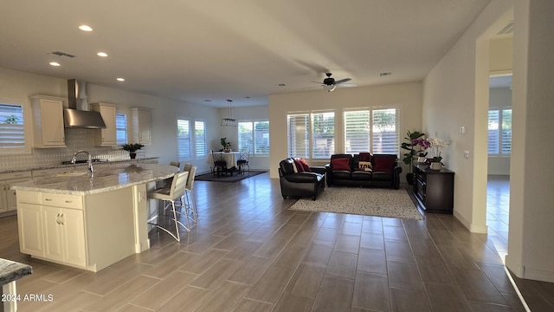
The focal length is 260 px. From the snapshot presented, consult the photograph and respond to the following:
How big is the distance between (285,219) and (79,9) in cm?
403

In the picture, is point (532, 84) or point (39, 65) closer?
point (532, 84)

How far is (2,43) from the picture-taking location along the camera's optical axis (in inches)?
158

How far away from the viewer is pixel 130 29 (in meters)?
3.61

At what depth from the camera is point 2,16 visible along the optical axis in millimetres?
3182

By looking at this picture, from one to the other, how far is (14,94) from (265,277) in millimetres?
6398

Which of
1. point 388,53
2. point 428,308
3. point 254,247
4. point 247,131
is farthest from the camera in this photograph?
point 247,131

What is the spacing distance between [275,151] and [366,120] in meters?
3.14

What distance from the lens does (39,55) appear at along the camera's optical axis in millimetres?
4578

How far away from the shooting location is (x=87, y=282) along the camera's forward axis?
2.64 metres

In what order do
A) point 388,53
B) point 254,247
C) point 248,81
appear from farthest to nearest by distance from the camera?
point 248,81, point 388,53, point 254,247

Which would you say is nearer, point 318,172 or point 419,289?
point 419,289

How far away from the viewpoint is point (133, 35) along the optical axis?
12.5 ft

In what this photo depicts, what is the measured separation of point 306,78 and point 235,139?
6258mm

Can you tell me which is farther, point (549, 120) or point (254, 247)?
point (254, 247)

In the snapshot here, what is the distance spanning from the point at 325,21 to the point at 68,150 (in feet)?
21.4

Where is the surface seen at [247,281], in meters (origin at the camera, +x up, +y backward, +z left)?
(-1.24, -2.59, 0.30)

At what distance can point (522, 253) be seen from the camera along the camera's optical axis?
8.29 feet

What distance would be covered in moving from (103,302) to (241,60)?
4.29 metres

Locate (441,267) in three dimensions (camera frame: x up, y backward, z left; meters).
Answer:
(-1.18, -2.78, -1.74)

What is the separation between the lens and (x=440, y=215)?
4590mm

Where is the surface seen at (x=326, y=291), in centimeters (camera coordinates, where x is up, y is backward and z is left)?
(-123, -238, -45)

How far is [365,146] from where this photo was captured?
811cm
